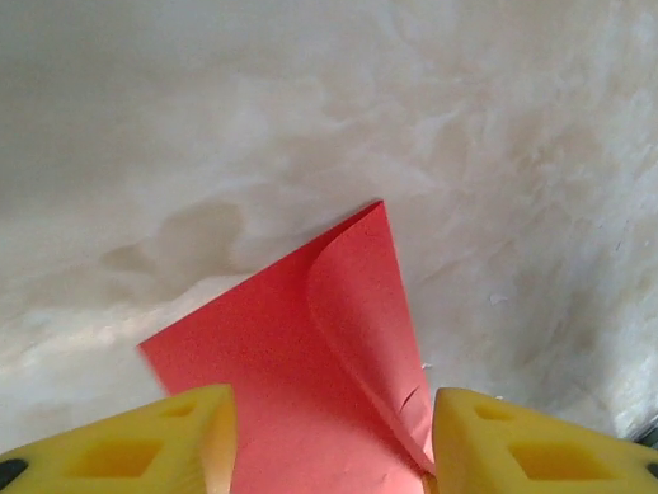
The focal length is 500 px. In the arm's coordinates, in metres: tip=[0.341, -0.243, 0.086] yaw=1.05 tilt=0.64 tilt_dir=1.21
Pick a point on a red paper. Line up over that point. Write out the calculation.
Red paper: at (311, 339)
Where the gripper would land: (192, 278)
Error right in the picture: about 0.041 m
Error up in the picture: about -0.037 m
Picture right, in the arm's axes = (cos(yaw), sin(yaw)) = (cos(1.05), sin(1.05)) = (0.498, 0.867)
Picture up, in the arm's axes = (-sin(yaw), cos(yaw)) = (-0.867, 0.498)
Move = error right * picture right + error up * picture up = 0.041 * (0.498, 0.867) + (-0.037) * (-0.867, 0.498) = (0.052, 0.017) m
Goal = tip + move = (0.341, -0.243) + (0.052, 0.017) = (0.393, -0.226) m
Distance to move = sqrt(0.052^2 + 0.017^2) = 0.055 m
Lined up before moving (within 0.02 m)? 0.055 >= 0.02, so no
